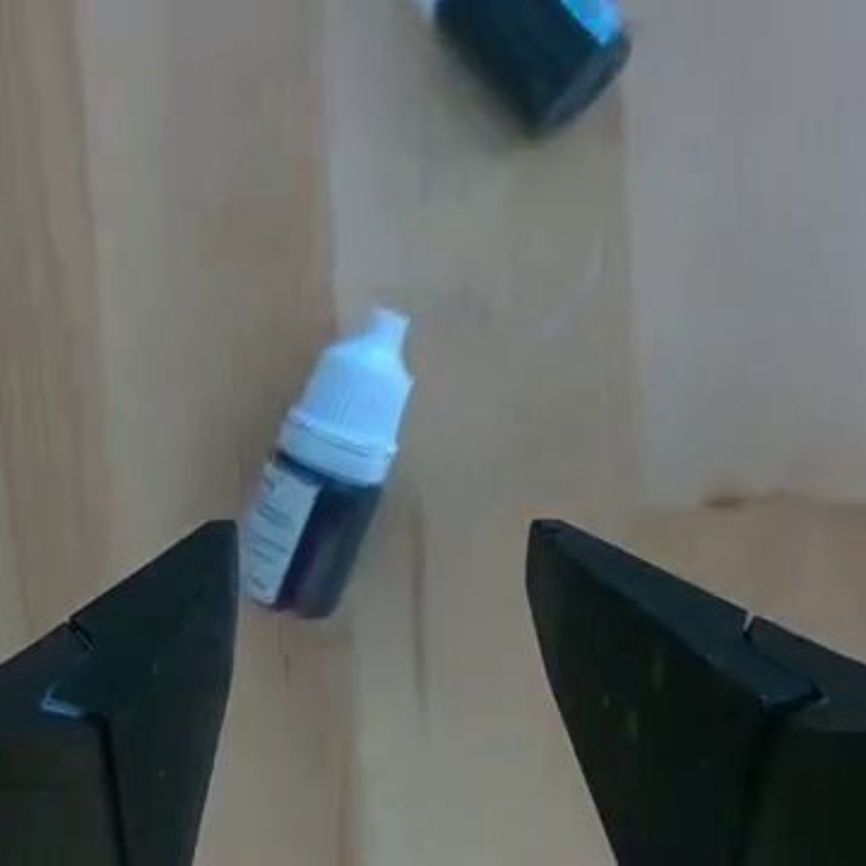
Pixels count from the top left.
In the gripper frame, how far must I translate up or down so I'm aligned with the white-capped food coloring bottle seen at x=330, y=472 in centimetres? 0.8 cm up.
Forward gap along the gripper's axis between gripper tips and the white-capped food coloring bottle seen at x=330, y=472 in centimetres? 1.3 cm.
